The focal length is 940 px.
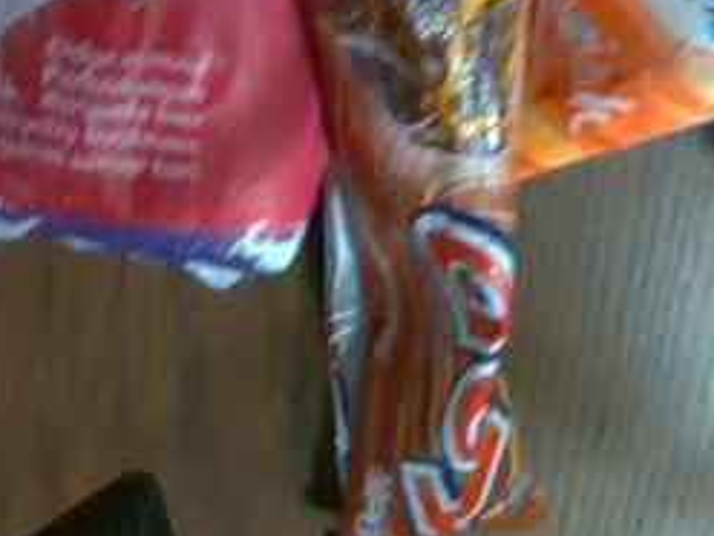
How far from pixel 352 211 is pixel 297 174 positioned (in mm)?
22

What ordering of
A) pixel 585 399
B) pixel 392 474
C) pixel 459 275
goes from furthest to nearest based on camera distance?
pixel 585 399
pixel 392 474
pixel 459 275

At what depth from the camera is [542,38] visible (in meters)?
0.159

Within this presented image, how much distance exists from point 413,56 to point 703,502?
150 millimetres

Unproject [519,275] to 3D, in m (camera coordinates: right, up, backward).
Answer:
(0.038, -0.002, -0.214)

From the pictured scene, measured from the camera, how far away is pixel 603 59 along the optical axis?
0.155 meters

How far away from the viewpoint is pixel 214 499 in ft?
0.752

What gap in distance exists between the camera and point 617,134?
0.539 ft

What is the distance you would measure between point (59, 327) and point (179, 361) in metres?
0.026

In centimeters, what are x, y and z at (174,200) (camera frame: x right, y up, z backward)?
(-2.8, 1.1, -15.4)

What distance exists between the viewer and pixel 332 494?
22.9 cm

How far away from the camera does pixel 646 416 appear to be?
224mm

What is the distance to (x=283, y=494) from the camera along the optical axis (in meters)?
0.229

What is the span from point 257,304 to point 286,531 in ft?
0.186

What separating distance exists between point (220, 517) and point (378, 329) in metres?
0.069

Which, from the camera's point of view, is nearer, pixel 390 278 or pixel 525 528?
pixel 390 278

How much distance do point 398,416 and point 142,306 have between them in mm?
64

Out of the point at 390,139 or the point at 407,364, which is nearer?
the point at 390,139

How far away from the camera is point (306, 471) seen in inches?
8.96

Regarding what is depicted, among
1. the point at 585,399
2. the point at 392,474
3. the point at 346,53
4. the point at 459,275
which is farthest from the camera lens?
the point at 585,399

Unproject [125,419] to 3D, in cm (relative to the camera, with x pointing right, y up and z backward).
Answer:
(-5.0, -3.3, -22.4)

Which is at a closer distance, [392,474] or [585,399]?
[392,474]

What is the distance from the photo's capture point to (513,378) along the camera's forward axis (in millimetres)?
221
